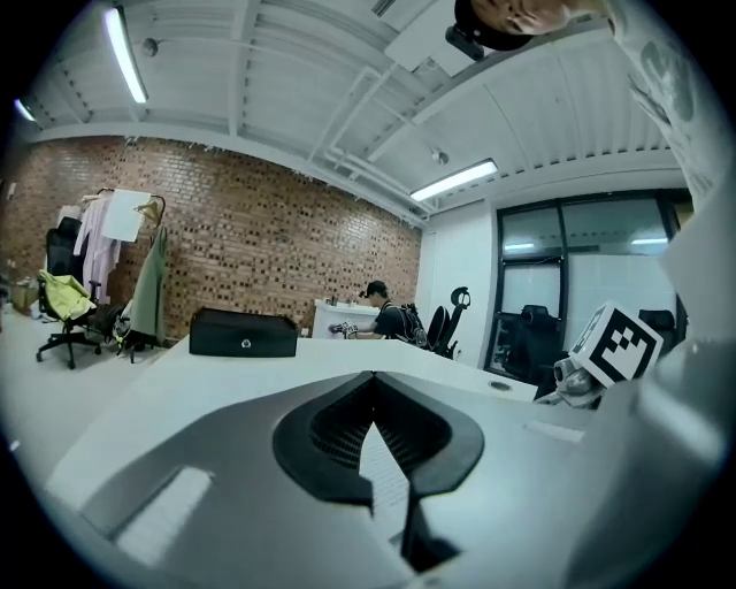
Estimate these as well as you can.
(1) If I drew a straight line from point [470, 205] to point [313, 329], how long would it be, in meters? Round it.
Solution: ~3.05 meters
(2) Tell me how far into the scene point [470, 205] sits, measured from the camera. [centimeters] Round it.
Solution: ~244 centimeters
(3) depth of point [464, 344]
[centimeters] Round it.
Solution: ~229 centimeters
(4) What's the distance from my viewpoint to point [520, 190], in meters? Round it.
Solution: ~1.69 meters
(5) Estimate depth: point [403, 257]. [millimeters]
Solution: ~2985 millimeters
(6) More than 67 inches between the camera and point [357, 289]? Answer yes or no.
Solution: Yes
